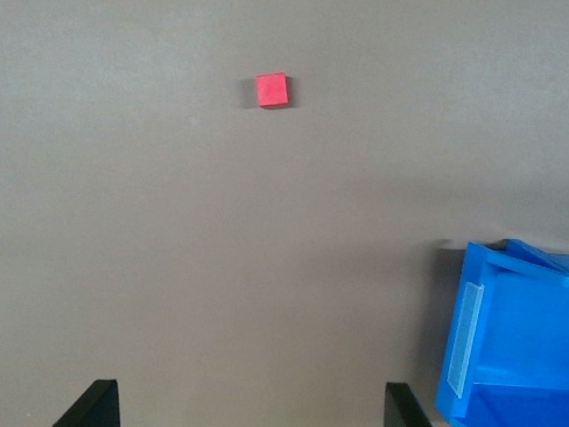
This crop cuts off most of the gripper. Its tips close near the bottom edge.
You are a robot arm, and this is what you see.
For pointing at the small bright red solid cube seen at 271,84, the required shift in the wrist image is up.
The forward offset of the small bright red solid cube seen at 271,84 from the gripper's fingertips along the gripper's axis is 38.6 centimeters.
